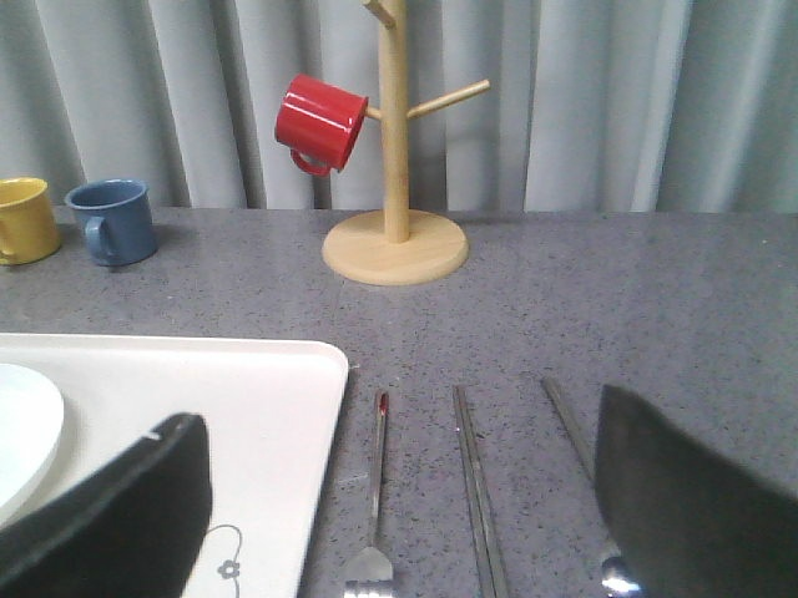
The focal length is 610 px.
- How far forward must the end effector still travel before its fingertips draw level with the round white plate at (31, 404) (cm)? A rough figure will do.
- 27 centimeters.
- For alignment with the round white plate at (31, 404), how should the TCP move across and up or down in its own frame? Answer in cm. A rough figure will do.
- Left 26 centimeters; down 16 centimeters.
